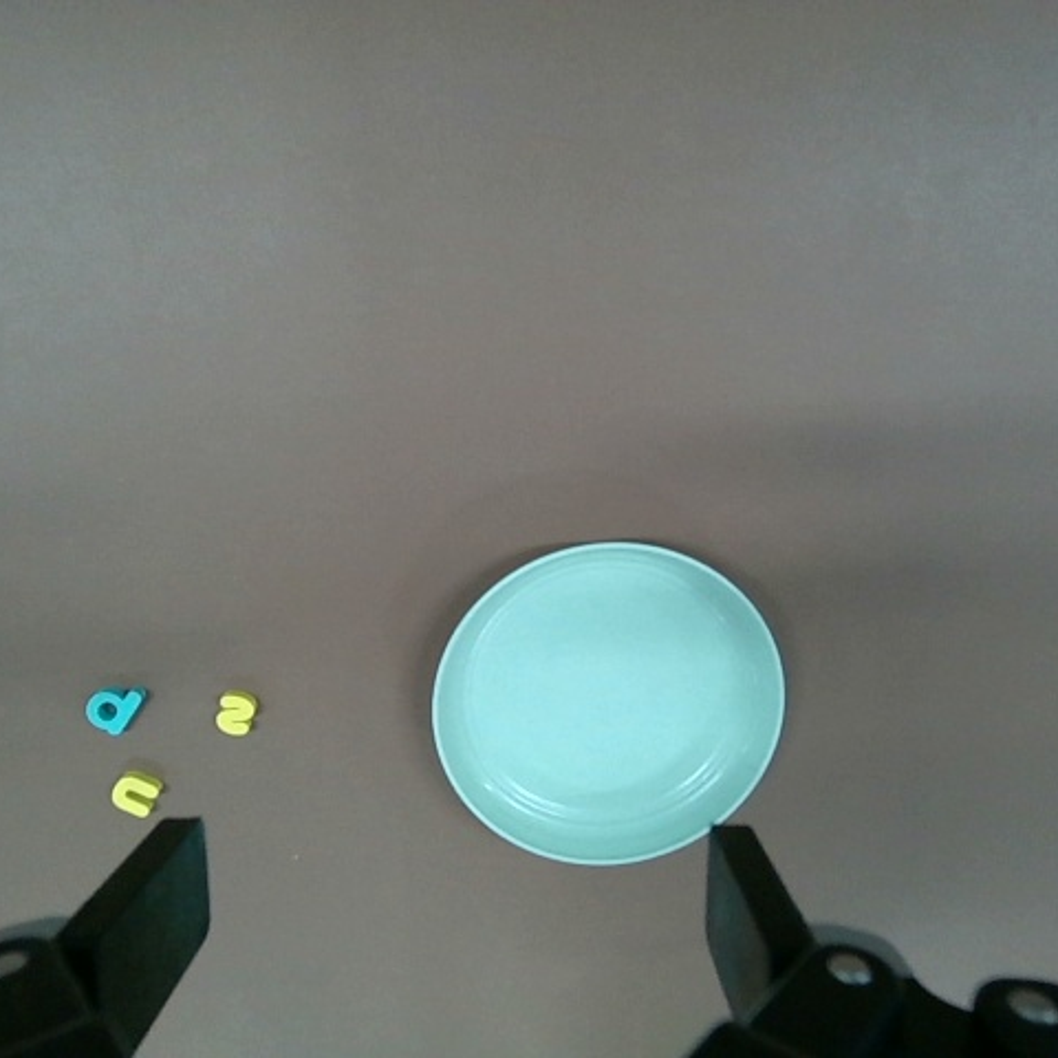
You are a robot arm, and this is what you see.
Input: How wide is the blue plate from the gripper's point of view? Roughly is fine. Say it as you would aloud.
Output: twenty centimetres
